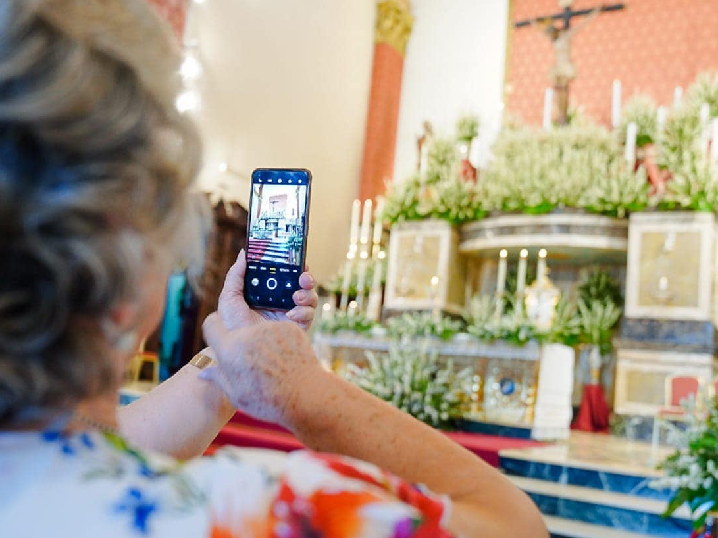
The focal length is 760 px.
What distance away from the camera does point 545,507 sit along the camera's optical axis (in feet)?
13.1

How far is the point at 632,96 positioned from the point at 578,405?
397 cm

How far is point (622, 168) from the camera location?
25.2 feet

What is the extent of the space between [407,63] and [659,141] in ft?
16.1

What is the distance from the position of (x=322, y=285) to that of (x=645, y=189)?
425 cm

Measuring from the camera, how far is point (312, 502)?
564mm

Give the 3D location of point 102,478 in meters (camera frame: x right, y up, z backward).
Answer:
(-0.18, -0.15, -0.54)

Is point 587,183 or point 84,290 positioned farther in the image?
point 587,183

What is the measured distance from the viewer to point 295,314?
1.11m

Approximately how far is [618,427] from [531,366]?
203 cm

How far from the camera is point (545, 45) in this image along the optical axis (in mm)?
10329

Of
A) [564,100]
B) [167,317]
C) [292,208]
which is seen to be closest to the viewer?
[292,208]

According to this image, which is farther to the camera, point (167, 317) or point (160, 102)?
point (167, 317)

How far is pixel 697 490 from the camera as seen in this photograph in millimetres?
2594

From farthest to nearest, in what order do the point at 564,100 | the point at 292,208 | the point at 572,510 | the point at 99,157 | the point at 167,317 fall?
the point at 564,100 > the point at 167,317 > the point at 572,510 > the point at 292,208 > the point at 99,157

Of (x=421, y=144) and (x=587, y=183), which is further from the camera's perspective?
(x=421, y=144)

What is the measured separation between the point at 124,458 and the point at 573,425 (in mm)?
7460

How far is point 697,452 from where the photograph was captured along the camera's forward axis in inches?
103

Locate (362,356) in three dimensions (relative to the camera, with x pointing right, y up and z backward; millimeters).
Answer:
(23, -697, -6069)

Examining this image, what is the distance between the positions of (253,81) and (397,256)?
278cm

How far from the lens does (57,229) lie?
0.52 m

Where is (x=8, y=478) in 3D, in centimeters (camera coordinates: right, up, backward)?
(-25, -15, -53)

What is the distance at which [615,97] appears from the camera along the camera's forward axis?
8161 millimetres
